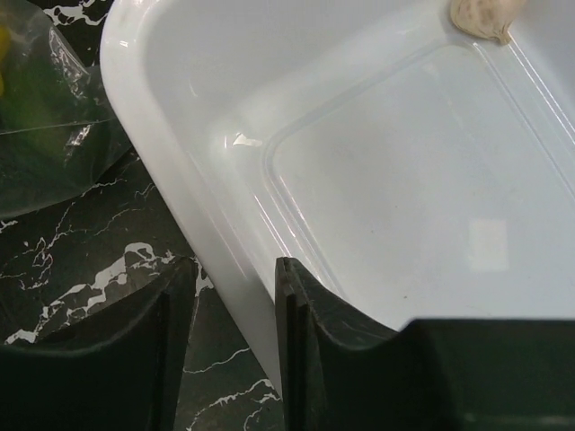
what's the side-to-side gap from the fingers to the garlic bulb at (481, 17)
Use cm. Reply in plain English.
The side-to-side move that centers the gripper on the garlic bulb at (481, 17) is 18.0 cm right.

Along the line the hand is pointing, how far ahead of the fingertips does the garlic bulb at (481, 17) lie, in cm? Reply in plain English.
The gripper's remaining advance to be level with the garlic bulb at (481, 17) is 21.4 cm.

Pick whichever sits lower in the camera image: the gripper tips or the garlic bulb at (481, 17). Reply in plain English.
The gripper tips are lower in the camera image.

